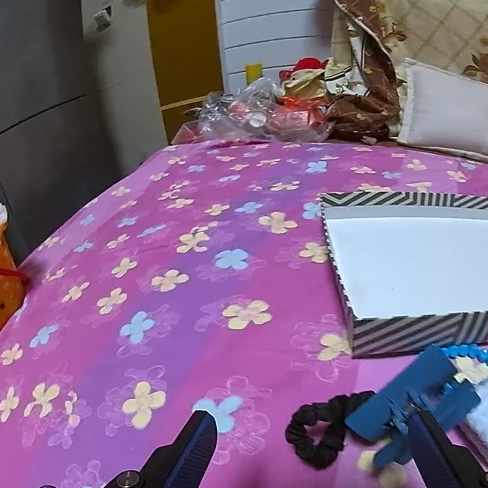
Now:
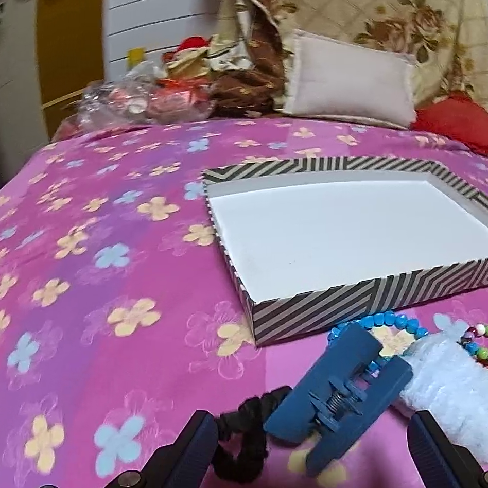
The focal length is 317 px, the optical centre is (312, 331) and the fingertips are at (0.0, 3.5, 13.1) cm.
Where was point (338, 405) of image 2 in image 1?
[410, 413]
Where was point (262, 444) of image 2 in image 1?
[340, 437]
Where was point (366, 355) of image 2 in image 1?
[441, 375]
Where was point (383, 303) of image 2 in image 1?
[468, 336]
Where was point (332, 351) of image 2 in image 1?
[413, 367]
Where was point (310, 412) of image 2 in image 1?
[386, 415]
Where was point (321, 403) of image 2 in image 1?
[397, 408]
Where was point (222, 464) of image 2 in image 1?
[302, 448]
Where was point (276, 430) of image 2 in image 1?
[356, 427]
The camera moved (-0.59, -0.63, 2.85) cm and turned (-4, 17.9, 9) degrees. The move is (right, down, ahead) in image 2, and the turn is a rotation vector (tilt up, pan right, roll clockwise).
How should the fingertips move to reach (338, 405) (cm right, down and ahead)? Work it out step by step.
Match in image 1: (410, 413)
Lens distortion: small
With the camera's turn undone = (410, 413) rotated by (4, -17.9, -9) degrees = (317, 379)
Shift in y = 379 - 405 = -26 px
Pixels from centre = 379 - 331 = 48 px
Depth = (focal length * move down - pixels from centre * move ahead) / shift = (317 * (-0.63) - 48 * 2.85) / (-26) = (-199.71 - 136.8) / (-26) = -336.51 / (-26) = 12.9 cm
Right of the camera = (x - centre x) * depth / focal length = (338 - 312) * 12.9 / 317 = 1.1 cm
Down from the camera = (y - centre y) * depth / focal length = (405 - 331) * 12.9 / 317 = 3.0 cm
Offset = (right, down, depth) - fingertips = (1.1, 3.0, 12.9) - (0.0, 3.5, 13.1) = (1.1, -0.5, -0.2) cm
Between the fingers? yes
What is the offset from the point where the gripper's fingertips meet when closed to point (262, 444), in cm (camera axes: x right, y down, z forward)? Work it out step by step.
Match in image 1: (340, 437)
Lens distortion: small
With the camera's turn undone = (340, 437) rotated by (4, -17.9, -9) degrees = (255, 416)
Shift in y = 416 - 444 = -28 px
Pixels from centre = 416 - 331 = 85 px
Depth = (focal length * move down - pixels from centre * move ahead) / shift = (317 * (-0.63) - 85 * 2.85) / (-28) = (-199.71 - 242.25) / (-28) = -441.96 / (-28) = 15.8 cm
Right of the camera ≈ -2.6 cm
Down from the camera ≈ 5.9 cm
Offset = (right, down, depth) - fingertips = (-2.6, 5.9, 15.8) - (0.0, 3.5, 13.1) = (-2.6, 2.4, 2.7) cm
Between the fingers? no
